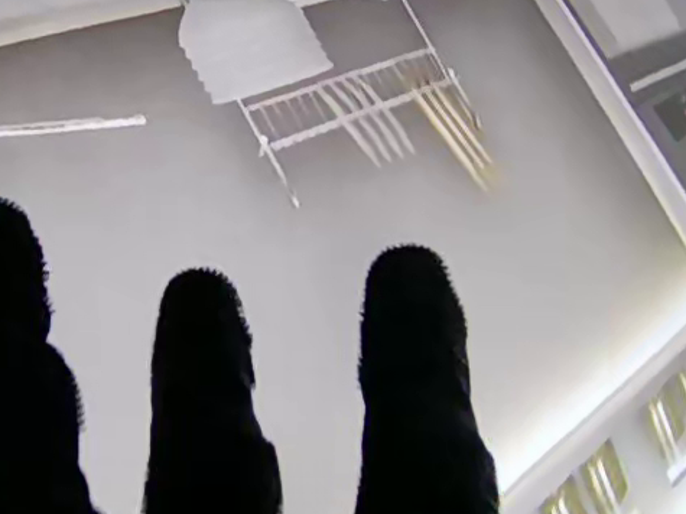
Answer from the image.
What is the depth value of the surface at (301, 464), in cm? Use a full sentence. Along the camera's viewing axis, the surface at (301, 464) is 45.3 cm out.
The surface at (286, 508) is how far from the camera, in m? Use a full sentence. From the viewpoint of this photo, the surface at (286, 508) is 0.441 m away.
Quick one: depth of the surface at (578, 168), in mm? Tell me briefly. The depth of the surface at (578, 168) is 719 mm.
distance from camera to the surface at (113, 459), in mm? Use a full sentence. Relative to the camera, the surface at (113, 459) sits at a depth of 388 mm.
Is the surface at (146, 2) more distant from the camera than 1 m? No.
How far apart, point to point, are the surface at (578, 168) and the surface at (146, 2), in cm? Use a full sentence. The actual distance between the surface at (578, 168) and the surface at (146, 2) is close to 40.5 cm.
